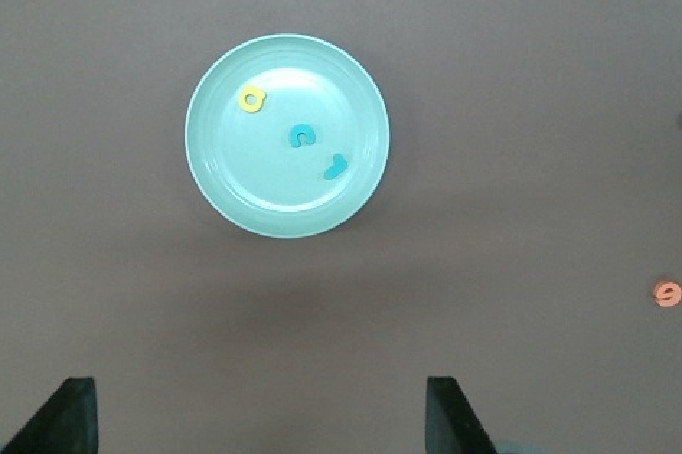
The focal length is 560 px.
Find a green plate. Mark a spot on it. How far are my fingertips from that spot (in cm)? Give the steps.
Where the fingertips would meet: at (263, 388), depth ≈ 16.4 cm
Green plate: at (286, 121), depth ≈ 55.3 cm
Ahead = object depth - fingertip depth = 55.3 - 16.4 = 38.9 cm
Right of the fingertips ≈ -0.2 cm
Down from the fingertips ≈ -11.8 cm
Straight-line distance = sqrt(ahead^2 + right^2 + down^2) = sqrt(38.9^2 + (-0.2)^2 + (-11.8)^2) = 40.7 cm
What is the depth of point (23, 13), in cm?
54.9
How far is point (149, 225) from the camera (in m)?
0.577
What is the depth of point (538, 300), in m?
0.582
